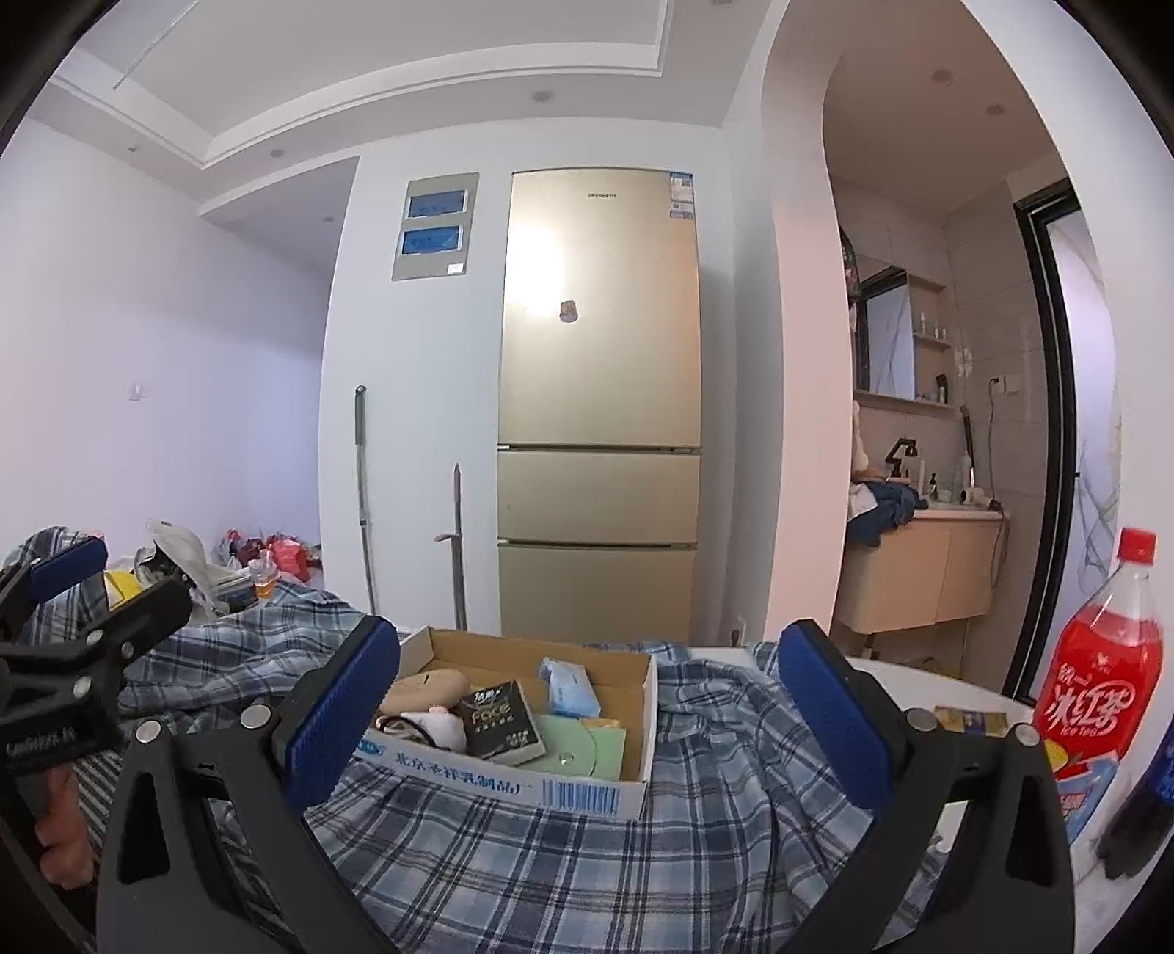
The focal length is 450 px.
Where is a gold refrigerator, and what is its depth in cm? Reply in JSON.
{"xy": [601, 323], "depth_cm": 109.9}
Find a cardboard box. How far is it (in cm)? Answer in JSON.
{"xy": [621, 677], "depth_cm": 41.0}
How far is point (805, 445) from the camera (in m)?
1.18
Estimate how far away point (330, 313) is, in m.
1.62
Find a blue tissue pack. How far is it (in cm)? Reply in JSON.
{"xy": [572, 697], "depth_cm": 34.7}
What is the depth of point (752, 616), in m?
1.35
